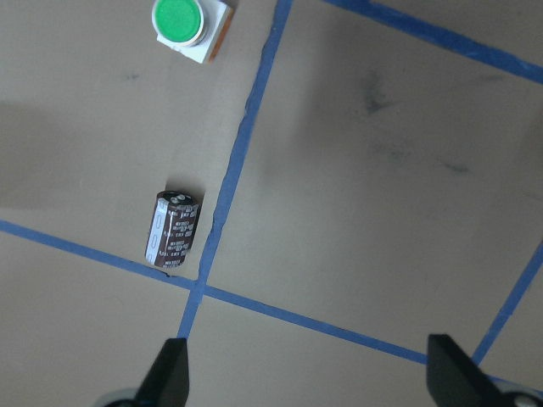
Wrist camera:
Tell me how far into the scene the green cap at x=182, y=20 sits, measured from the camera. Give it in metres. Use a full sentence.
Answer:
Along the camera's viewing axis, the green cap at x=182, y=20 is 0.200 m out.
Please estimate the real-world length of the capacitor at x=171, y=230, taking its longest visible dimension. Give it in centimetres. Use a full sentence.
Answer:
The object referred to as the capacitor at x=171, y=230 is roughly 5.6 cm long.
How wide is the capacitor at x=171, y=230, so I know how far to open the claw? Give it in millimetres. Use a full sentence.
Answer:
To fit around the capacitor at x=171, y=230, the fingers should spread 32 mm.
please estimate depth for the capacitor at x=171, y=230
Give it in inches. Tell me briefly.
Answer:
The depth of the capacitor at x=171, y=230 is 10.8 in.
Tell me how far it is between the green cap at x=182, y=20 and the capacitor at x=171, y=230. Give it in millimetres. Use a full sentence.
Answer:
Measured point to point, the green cap at x=182, y=20 and the capacitor at x=171, y=230 are 137 mm apart.
